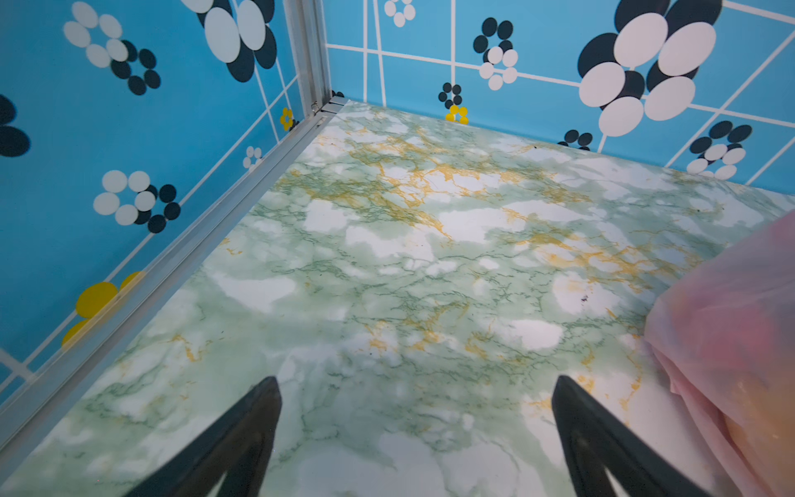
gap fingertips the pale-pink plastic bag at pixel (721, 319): 0.198 meters
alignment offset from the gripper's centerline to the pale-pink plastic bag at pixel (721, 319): right 0.185 meters and down 0.030 meters
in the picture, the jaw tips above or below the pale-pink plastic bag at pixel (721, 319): below
